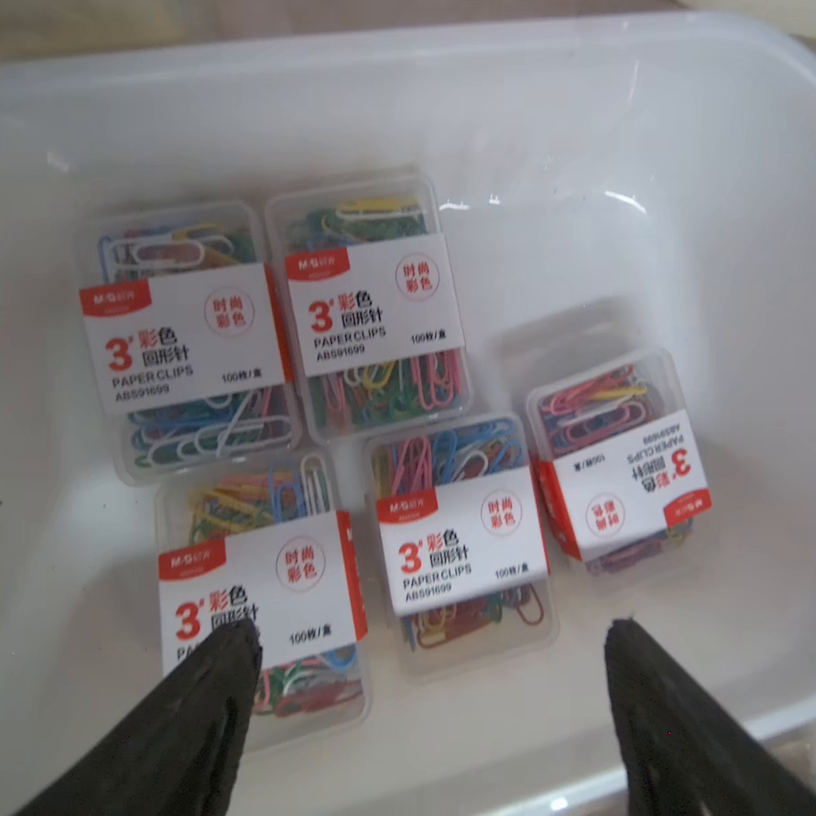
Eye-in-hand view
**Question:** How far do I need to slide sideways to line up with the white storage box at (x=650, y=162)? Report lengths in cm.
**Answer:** Right 7.5 cm

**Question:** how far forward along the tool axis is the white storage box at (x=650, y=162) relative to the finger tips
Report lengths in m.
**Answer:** 0.101 m

